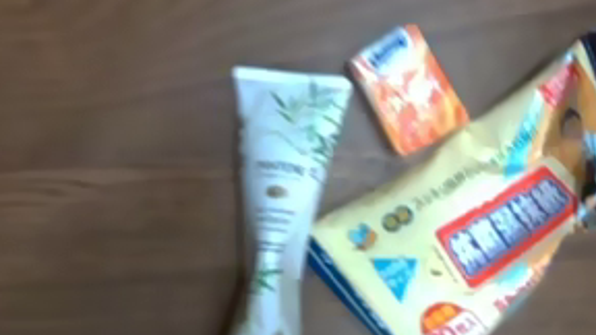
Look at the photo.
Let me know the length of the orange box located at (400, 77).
7.5 centimeters

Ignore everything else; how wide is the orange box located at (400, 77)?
5.1 centimeters

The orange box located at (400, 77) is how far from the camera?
43.9 centimeters

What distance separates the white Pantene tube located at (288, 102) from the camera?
44.2 centimeters

